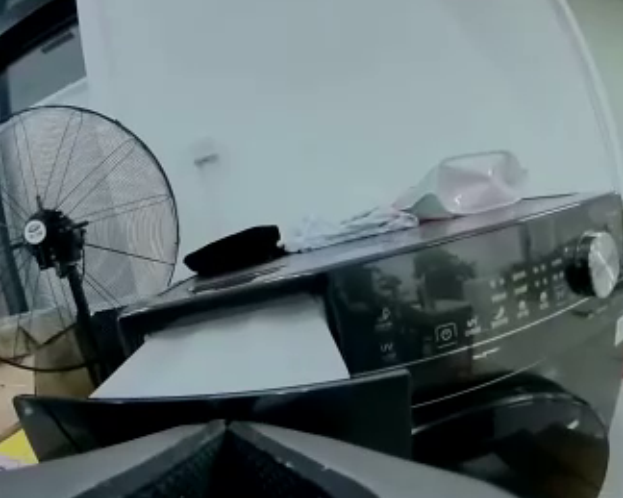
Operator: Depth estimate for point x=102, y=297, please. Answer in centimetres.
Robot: 90.0
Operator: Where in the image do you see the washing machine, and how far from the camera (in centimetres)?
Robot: x=477, y=312, 24.5 centimetres
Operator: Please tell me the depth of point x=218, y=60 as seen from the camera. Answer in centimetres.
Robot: 95.6
